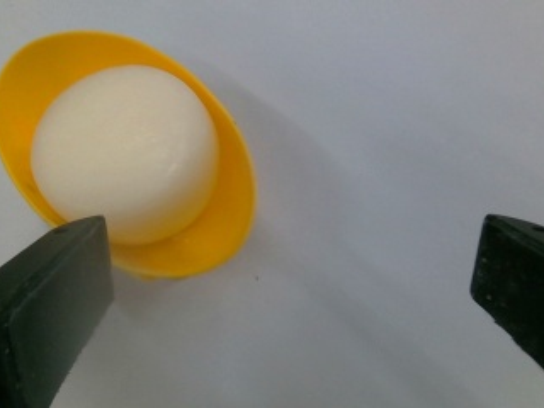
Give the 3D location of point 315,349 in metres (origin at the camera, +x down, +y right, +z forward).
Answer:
(0.063, 0.019, 0.161)

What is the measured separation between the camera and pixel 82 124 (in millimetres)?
125

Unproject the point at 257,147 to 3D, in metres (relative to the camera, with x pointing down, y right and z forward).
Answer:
(-0.031, -0.008, 0.199)

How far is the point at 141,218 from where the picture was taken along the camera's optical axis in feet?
0.408

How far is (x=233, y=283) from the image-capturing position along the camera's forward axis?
172 mm

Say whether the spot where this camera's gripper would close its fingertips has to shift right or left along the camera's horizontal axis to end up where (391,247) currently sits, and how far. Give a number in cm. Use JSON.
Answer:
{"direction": "right", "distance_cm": 5.3}

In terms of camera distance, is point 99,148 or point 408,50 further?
point 408,50

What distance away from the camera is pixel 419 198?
0.616 feet

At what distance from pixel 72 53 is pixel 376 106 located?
155 millimetres

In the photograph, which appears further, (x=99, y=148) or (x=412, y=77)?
(x=412, y=77)

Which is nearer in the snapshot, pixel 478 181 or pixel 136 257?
pixel 136 257

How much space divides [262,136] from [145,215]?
3.76 inches

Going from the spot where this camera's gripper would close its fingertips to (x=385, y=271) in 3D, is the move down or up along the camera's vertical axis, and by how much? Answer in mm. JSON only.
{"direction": "down", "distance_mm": 23}

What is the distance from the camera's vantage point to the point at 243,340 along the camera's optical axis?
163 mm

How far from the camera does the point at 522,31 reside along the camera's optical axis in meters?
0.225

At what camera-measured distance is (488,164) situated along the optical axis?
194 mm

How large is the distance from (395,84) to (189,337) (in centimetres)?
17.4

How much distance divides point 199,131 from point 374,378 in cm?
12.4

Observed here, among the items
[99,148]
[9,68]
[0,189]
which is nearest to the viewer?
[99,148]

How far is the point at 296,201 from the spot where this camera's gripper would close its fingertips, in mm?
76

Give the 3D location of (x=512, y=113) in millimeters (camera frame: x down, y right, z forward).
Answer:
(-49, 130, 205)

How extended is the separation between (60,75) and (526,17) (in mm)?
263

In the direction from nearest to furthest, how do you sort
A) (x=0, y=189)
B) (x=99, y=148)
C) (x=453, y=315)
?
(x=99, y=148)
(x=453, y=315)
(x=0, y=189)

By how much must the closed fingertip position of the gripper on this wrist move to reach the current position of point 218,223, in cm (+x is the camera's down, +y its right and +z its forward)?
(-0.1, -2.5, 3.3)

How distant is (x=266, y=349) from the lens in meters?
0.161

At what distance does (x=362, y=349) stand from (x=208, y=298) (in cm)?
7.2

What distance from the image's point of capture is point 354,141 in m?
0.200
